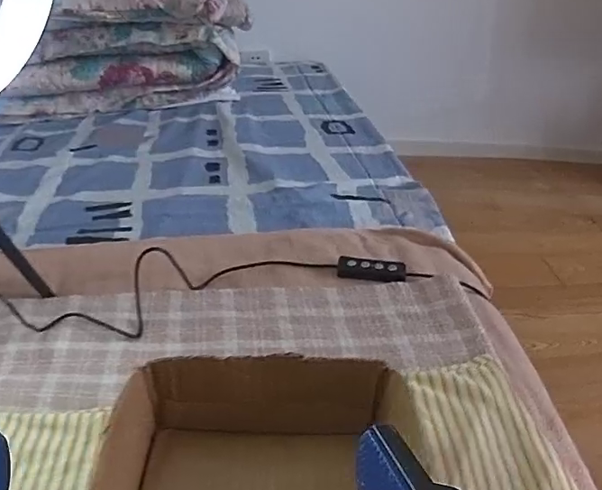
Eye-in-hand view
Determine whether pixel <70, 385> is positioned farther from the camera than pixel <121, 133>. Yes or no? No
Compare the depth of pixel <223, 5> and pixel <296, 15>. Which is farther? Pixel <296, 15>
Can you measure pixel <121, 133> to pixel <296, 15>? 0.790 m
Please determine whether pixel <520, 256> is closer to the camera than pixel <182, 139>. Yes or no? No
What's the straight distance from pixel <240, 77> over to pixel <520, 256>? 0.815 m
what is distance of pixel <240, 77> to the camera 1.372 m
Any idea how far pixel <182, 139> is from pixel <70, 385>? 0.621 m
